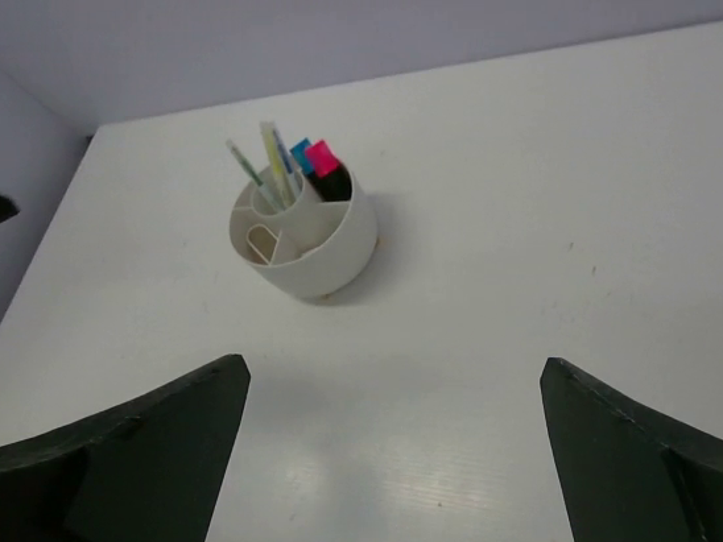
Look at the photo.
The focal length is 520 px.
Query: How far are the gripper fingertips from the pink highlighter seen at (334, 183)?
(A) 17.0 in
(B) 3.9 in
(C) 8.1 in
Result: (A)
